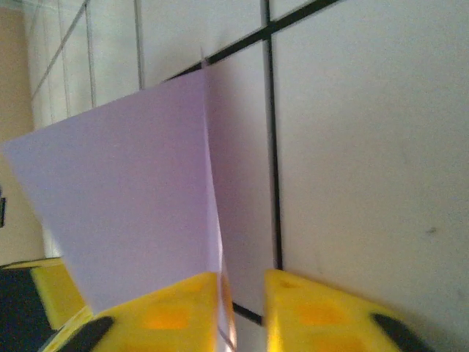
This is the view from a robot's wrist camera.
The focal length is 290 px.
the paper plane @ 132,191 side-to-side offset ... 4.5 cm to the left
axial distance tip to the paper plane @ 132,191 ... 3.7 cm
